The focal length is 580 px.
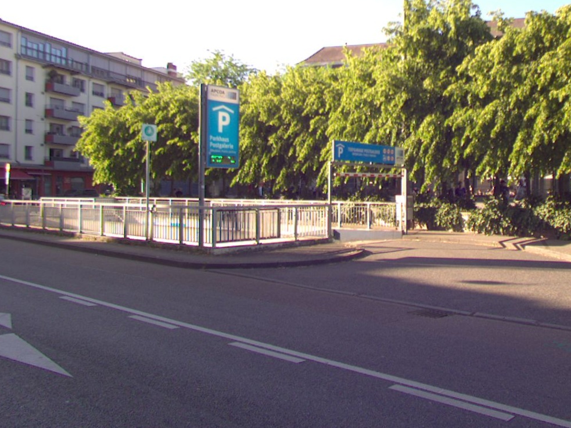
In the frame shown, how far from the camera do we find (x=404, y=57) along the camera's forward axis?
2051 cm

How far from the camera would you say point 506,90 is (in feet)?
53.1

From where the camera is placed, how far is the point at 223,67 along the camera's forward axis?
56.8 meters

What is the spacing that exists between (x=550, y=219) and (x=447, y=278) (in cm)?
720

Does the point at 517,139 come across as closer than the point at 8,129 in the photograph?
Yes

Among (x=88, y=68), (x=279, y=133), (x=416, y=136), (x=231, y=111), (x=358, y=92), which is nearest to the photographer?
(x=231, y=111)

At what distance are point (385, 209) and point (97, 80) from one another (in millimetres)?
59376

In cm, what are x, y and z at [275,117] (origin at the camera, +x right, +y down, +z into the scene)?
(-42, -457, 2808)

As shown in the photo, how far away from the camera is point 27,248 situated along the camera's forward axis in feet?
57.9

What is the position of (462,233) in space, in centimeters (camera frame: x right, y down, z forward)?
(603, 67, 1922)

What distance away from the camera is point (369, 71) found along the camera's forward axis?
24830 millimetres

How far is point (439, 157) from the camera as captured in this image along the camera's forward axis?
1920 cm

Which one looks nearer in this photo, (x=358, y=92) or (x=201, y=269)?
(x=201, y=269)

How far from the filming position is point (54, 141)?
220 feet

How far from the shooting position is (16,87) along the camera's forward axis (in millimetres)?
63497

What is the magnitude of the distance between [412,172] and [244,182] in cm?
1178

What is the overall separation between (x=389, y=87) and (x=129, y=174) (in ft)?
69.3

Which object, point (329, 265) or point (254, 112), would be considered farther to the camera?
point (254, 112)

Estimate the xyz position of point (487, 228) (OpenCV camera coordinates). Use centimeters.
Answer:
(649, 47, 1807)

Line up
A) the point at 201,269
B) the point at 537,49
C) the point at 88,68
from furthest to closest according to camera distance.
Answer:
the point at 88,68 > the point at 537,49 > the point at 201,269

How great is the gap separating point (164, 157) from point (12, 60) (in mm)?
37044

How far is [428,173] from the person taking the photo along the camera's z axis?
77.1 feet

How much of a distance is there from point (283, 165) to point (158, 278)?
718 inches
